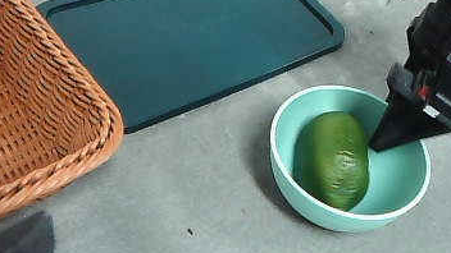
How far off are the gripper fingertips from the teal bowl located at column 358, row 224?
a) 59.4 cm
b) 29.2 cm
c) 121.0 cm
b) 29.2 cm
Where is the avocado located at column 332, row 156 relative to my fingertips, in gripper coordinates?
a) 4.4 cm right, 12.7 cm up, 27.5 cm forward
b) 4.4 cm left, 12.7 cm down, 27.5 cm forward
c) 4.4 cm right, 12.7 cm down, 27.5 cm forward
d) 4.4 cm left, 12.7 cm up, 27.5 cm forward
c) 4.4 cm right, 12.7 cm down, 27.5 cm forward
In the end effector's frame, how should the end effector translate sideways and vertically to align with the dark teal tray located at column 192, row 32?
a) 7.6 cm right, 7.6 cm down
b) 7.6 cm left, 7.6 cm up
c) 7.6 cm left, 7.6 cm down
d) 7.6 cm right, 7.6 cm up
c) 7.6 cm left, 7.6 cm down
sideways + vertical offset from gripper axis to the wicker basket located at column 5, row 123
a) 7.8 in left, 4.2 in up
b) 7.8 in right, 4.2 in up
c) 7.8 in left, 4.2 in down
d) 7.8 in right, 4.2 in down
c) 7.8 in left, 4.2 in down
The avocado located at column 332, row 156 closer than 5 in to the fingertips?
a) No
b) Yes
a) No
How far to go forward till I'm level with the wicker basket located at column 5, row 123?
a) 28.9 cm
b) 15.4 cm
a) 28.9 cm
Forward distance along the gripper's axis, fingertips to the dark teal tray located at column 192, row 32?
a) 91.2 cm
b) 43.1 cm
b) 43.1 cm
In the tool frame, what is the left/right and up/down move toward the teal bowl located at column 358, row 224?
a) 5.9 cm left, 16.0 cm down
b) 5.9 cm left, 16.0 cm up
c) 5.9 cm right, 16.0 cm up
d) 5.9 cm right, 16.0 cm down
d) 5.9 cm right, 16.0 cm down
